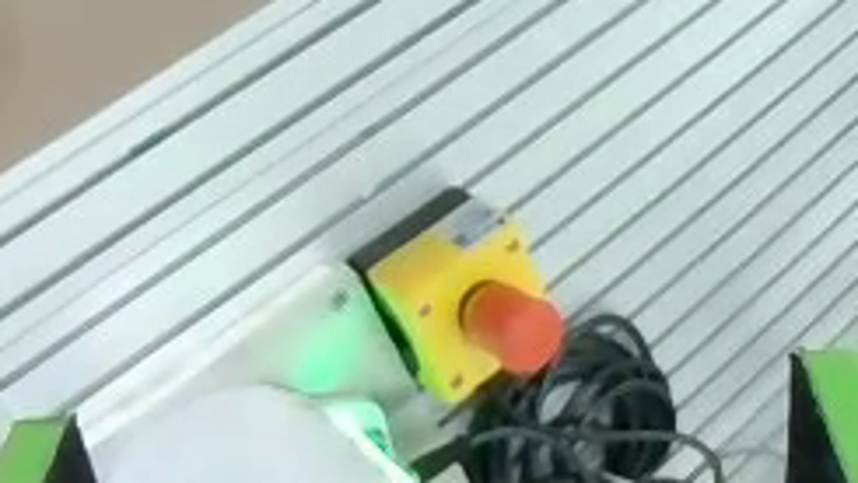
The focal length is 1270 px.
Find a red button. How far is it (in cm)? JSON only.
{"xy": [516, 323], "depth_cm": 59.3}
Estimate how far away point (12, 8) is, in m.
0.393
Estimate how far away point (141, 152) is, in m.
0.580
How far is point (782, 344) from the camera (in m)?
0.866
